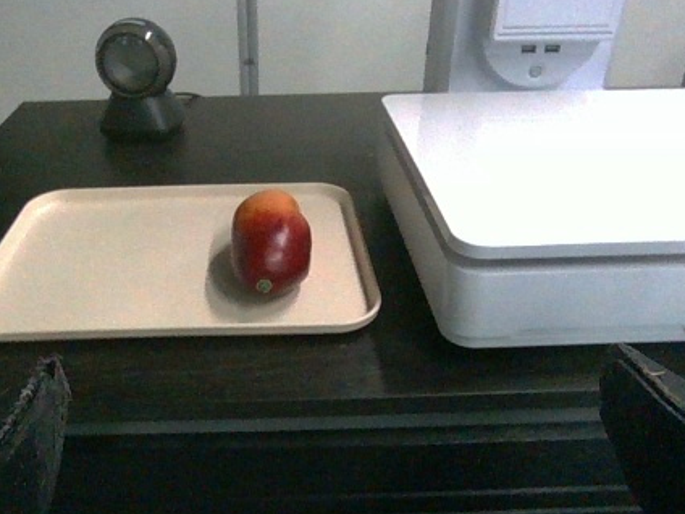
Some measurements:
Teleop here, how wide is the mango so I can set the jaws? Answer: 57 mm
